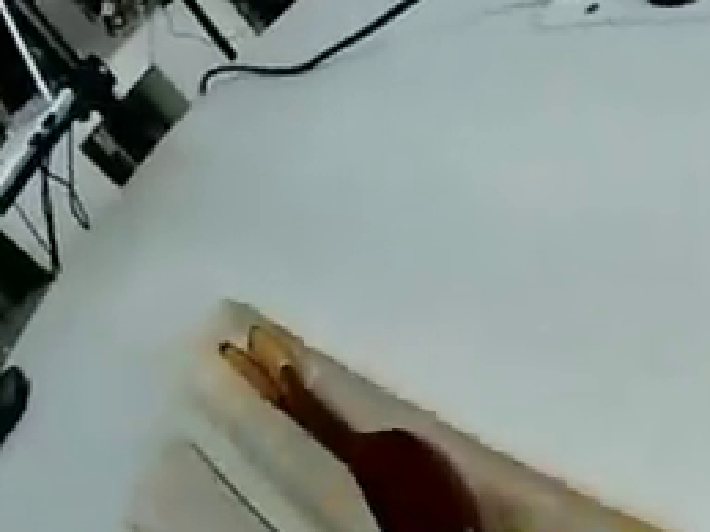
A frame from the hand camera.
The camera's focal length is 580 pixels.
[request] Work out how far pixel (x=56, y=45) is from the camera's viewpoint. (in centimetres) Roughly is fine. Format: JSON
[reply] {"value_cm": 69}
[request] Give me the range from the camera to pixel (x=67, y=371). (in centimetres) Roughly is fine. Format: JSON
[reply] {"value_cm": 43}
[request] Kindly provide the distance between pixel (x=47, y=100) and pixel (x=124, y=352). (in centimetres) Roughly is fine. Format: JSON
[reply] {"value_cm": 38}
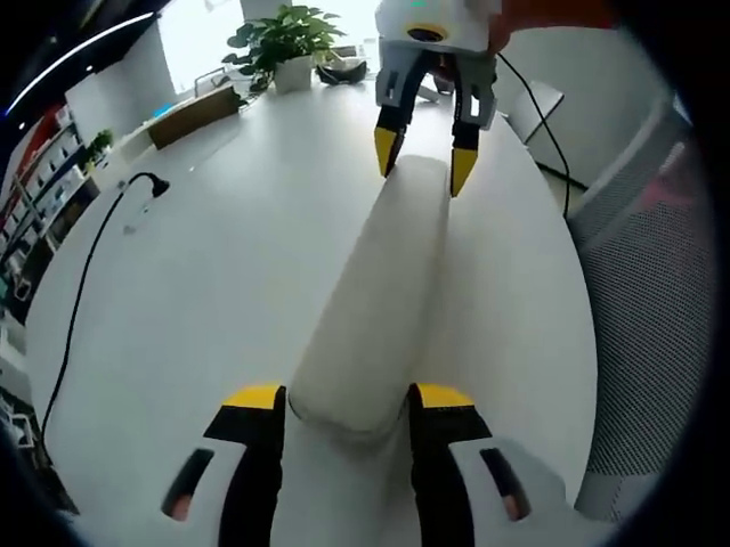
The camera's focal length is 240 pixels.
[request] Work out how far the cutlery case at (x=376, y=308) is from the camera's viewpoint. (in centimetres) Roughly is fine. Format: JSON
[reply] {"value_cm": 11}
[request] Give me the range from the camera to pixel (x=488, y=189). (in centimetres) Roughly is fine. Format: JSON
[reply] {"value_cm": 24}
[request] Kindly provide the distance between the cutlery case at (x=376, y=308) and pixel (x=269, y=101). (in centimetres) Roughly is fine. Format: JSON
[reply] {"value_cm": 75}
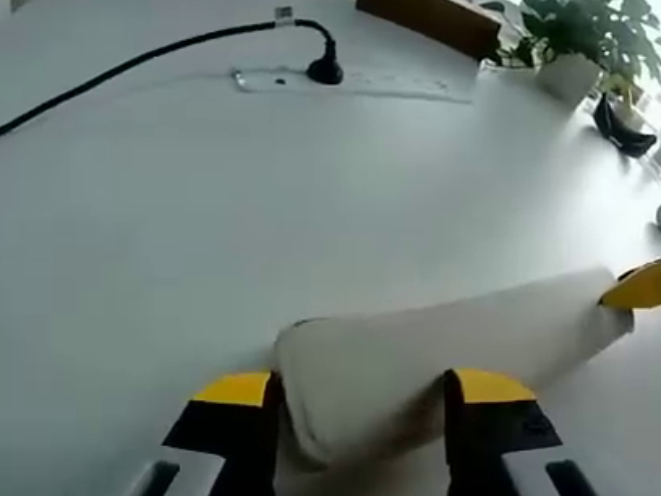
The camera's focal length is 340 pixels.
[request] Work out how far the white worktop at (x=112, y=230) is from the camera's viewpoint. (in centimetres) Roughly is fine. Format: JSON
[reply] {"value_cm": 16}
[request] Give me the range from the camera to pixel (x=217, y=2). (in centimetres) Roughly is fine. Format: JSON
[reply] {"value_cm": 44}
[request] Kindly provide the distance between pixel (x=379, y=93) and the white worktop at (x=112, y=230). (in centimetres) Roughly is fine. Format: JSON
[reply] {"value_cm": 29}
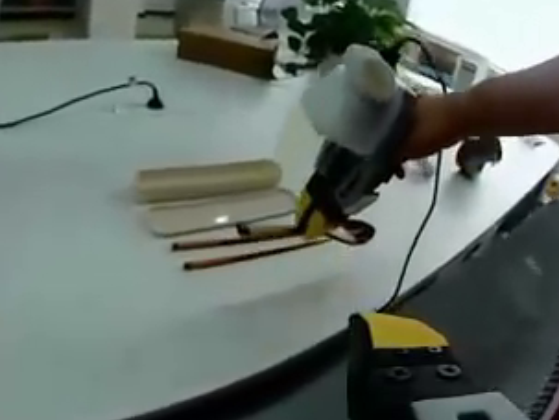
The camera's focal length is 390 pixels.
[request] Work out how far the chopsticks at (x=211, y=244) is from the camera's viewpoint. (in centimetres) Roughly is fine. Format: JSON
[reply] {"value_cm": 50}
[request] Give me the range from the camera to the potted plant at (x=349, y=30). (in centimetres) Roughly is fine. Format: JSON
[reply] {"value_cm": 108}
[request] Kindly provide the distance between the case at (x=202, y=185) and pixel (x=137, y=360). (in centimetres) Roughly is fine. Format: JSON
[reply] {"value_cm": 30}
